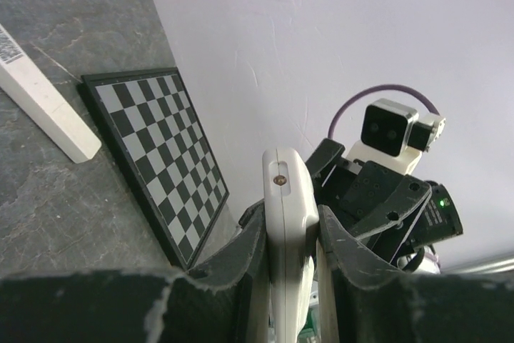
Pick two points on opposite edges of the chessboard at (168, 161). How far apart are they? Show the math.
Physical size ≈ 30.7 cm
Opposite edges: (124, 73), (206, 237)
Size in pixels = √((206 - 124)² + (237 - 73)²) = 183 px
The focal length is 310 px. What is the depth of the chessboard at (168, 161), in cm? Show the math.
Distance from the camera = focal length × physical size / size in pixels = 310 × 30.7 / 183 = 52.0 cm
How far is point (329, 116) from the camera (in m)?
0.777
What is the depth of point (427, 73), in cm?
74.5
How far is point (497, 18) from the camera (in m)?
0.710
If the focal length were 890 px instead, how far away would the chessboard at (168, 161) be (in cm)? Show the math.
Distance from the camera = focal length × physical size / size in pixels = 890 × 30.7 / 183 = 149.3 cm
